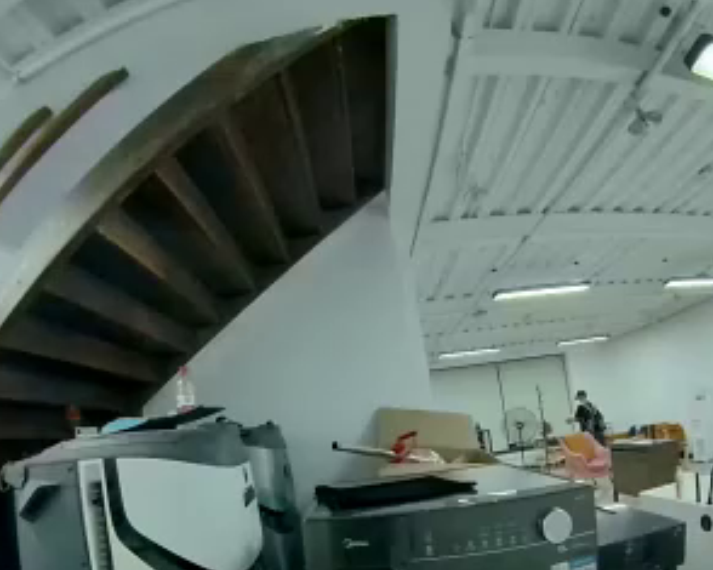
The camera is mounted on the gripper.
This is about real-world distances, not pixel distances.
What is the Euclidean distance between the point at <348, 428> and the point at <340, 437>?

0.08 meters

In this picture, how far from the camera is the machine at <469, 532>? Don't guess: give "none" if it isn't shown.

0.63 meters

